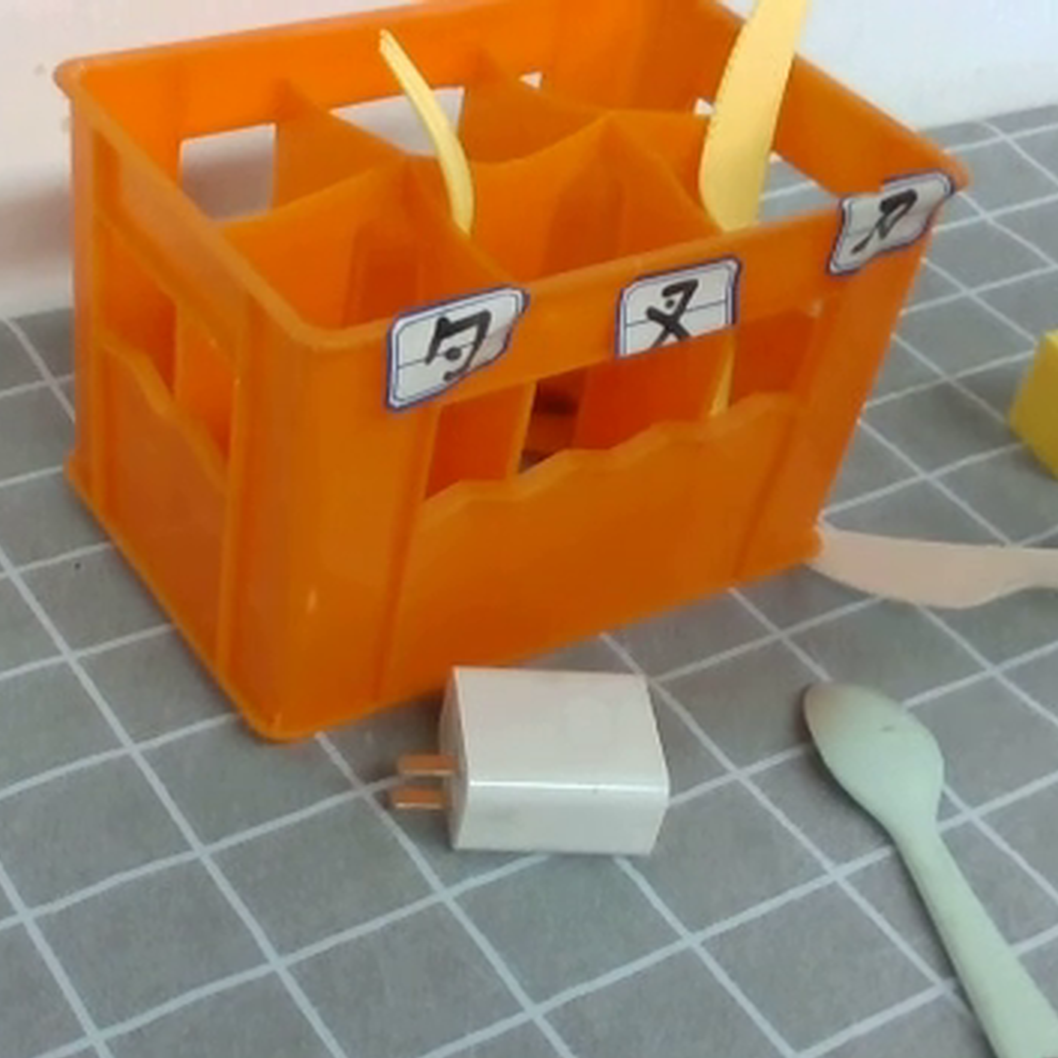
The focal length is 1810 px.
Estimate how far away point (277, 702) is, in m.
0.490
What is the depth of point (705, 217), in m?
0.481
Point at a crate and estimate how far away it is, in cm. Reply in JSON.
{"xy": [391, 448], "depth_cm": 44.3}
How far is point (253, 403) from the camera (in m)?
0.436
